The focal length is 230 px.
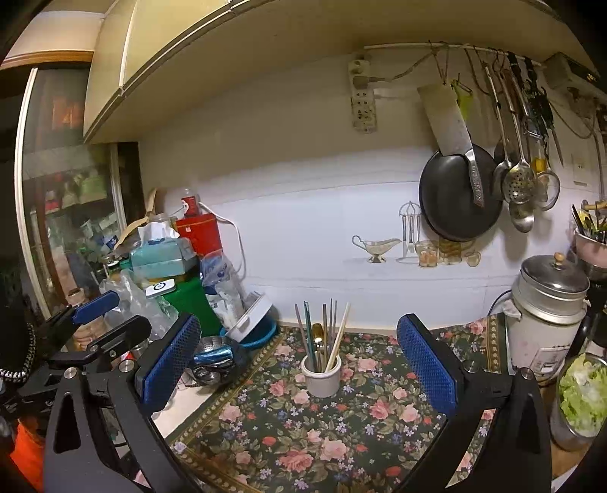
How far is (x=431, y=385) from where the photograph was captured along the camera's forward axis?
0.230 ft

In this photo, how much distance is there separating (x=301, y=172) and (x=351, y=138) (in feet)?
0.554

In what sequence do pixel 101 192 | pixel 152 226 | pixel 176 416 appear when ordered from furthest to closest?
pixel 101 192 > pixel 152 226 > pixel 176 416

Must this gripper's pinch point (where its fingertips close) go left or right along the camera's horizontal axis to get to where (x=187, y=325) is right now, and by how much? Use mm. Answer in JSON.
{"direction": "left", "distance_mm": 53}

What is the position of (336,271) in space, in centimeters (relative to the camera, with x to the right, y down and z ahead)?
(11.6, 6.1, 67.5)

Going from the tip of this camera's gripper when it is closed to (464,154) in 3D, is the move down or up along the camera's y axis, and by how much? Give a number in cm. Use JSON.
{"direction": "up", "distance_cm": 24.2}

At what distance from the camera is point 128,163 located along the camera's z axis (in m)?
0.835

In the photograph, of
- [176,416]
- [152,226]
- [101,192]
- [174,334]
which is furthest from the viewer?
[101,192]

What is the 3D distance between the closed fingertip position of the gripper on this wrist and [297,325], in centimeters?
67.9

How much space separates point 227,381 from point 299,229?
482 millimetres

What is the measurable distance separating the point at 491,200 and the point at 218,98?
857 millimetres

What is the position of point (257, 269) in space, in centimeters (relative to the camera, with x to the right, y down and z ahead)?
(-13.1, 6.3, 78.1)

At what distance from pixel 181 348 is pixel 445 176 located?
0.537 meters

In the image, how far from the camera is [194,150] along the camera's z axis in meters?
0.738

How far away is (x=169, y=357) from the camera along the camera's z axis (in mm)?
79

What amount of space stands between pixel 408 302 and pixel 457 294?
0.512ft

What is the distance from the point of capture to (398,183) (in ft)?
1.752

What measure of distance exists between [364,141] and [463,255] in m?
0.404

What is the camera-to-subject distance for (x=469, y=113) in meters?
0.383

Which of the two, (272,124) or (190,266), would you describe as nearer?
(272,124)

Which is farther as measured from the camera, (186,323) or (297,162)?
(297,162)

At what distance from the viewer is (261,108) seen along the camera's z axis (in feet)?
1.974

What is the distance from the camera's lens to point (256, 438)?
0.382m

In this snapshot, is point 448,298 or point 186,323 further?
point 448,298

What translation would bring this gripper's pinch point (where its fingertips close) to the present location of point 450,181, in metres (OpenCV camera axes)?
(0.335, -0.187, 0.283)

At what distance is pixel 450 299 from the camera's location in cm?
56.0

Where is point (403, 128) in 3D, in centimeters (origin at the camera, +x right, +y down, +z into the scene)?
(26.8, -30.5, 48.3)
